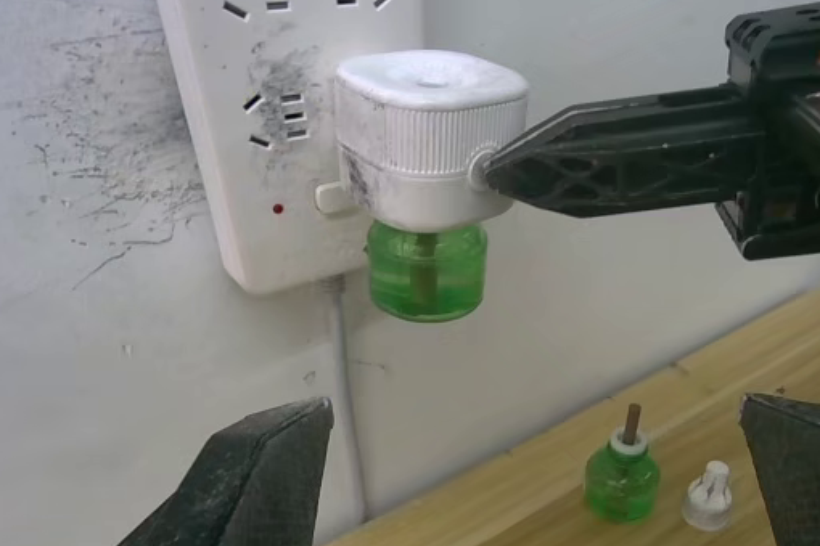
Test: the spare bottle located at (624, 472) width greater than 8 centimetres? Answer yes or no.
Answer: No.
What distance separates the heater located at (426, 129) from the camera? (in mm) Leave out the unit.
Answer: 176
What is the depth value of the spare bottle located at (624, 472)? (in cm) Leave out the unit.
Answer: 36.9
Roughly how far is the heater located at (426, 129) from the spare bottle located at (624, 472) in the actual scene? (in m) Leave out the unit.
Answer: 0.253
